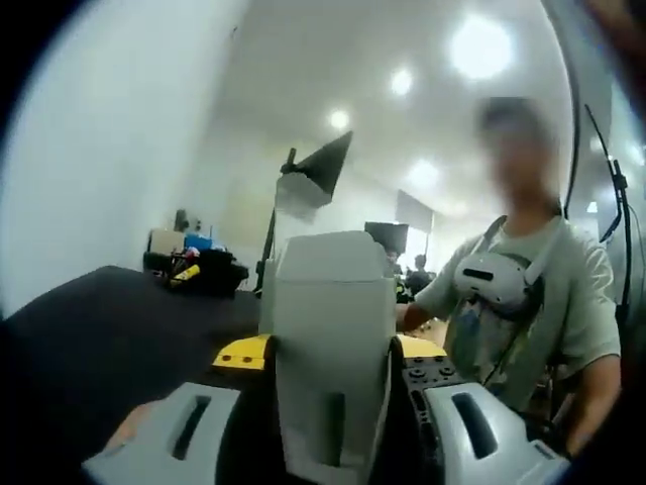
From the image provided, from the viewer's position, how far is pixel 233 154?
2123 millimetres

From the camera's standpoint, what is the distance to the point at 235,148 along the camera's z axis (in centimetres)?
212.5

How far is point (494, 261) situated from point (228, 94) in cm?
254.4

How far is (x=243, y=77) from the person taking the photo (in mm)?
1480

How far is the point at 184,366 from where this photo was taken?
205 millimetres

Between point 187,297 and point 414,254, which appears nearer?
point 187,297

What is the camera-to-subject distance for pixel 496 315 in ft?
1.01

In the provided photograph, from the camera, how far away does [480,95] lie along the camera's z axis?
1312mm

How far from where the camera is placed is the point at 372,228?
2.69 meters

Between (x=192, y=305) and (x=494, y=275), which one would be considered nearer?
(x=494, y=275)

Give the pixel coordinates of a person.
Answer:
(573,303)

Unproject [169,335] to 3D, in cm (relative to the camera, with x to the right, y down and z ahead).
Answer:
(-26.5, 15.8, 26.2)

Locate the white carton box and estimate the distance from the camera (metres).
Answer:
(331, 344), 0.092 metres

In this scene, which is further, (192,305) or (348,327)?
(192,305)

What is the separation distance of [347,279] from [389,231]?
8.769 feet

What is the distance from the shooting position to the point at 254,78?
1.51 meters

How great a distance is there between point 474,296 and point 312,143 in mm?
2721

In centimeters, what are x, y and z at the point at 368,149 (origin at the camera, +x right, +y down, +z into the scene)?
(59.3, -129.4, 271.7)

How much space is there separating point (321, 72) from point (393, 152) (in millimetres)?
1605
